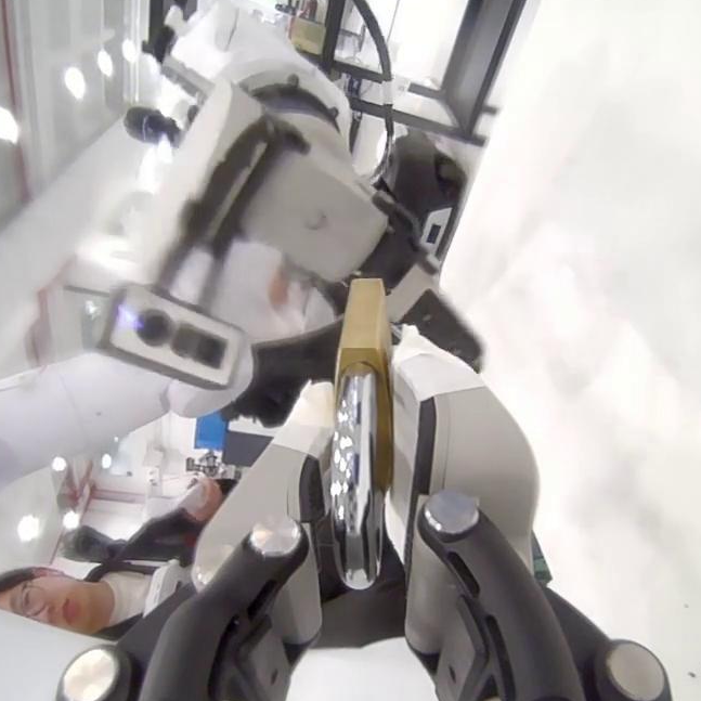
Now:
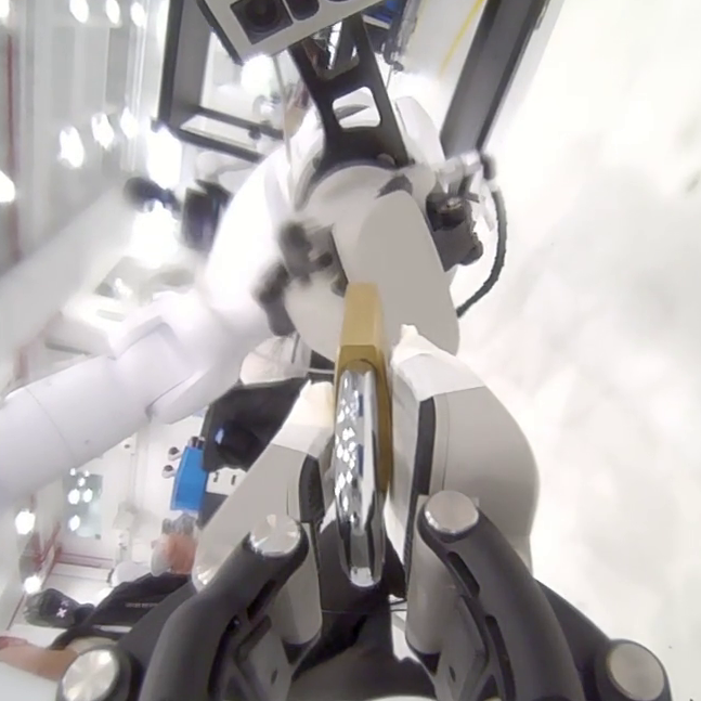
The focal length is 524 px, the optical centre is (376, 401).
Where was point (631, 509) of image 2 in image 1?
[648, 459]
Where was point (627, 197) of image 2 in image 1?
[657, 104]
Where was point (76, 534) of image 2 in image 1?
[108, 472]
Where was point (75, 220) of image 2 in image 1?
[83, 156]
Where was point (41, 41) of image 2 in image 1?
out of view
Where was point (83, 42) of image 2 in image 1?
out of view
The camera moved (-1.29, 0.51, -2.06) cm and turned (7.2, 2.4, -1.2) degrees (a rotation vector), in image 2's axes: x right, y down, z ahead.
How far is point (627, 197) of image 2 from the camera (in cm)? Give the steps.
Match in image 1: (657, 104)
Lens distortion: too large to triangulate
Estimated depth ≈ 31.3 cm
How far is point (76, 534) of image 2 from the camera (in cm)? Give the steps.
Match in image 1: (108, 472)
Lens distortion: small
Corrected for the turn = (108, 472) rotated by (-7.2, -2.4, 1.2) degrees = (70, 537)
Shift in x = 70 - 76 = -6 px, too small to triangulate
Estimated depth ≈ 536.1 cm
